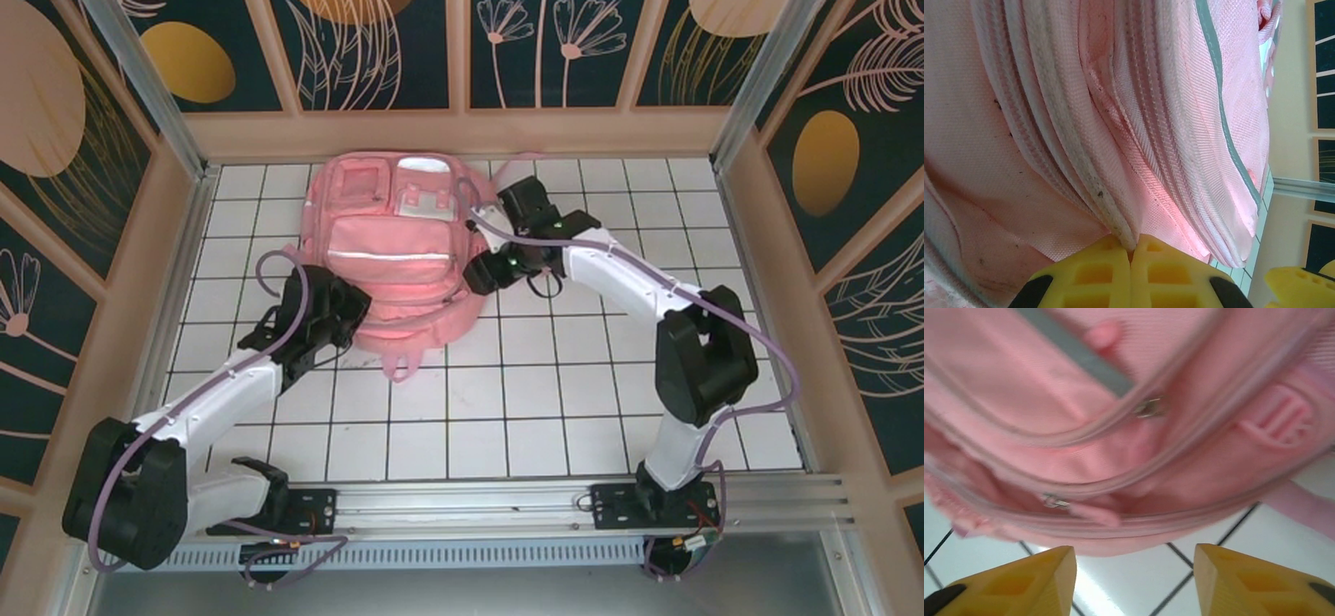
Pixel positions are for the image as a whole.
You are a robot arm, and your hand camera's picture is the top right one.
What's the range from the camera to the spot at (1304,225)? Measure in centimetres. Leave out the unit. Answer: 74.2
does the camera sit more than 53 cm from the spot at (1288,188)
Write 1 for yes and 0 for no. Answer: 1
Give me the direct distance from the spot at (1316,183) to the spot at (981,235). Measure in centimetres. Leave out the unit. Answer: 91.4
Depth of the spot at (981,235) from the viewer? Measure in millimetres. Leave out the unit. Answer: 88
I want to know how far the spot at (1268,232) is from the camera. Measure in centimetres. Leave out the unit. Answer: 76.6
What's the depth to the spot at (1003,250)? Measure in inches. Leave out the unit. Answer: 3.6
